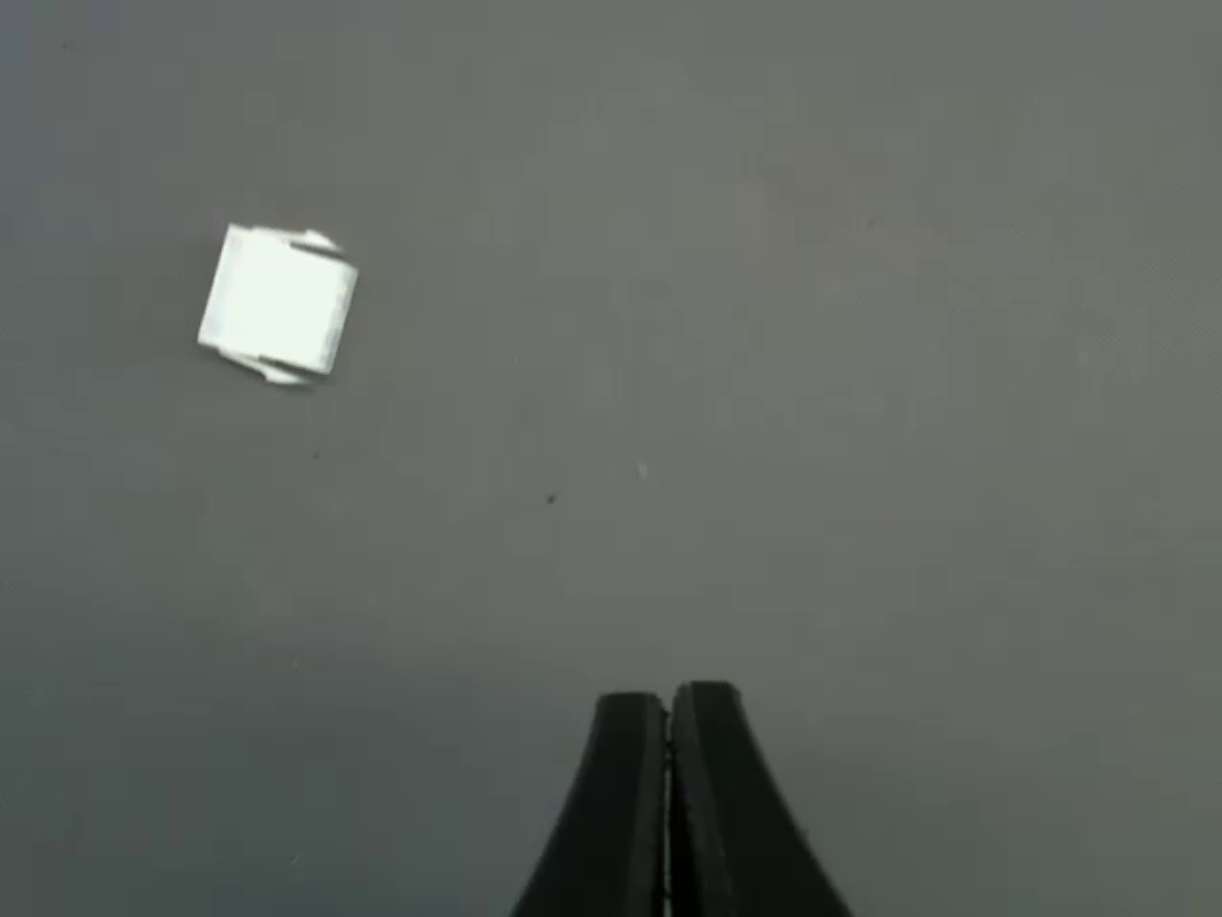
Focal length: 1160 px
> Planning a pinch grasp on the white terminal: how wide is it? Report lengths in inches.
1.1 inches
> Depth estimate for the dark grey mat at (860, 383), please. Report lengths in inches.
9.5 inches
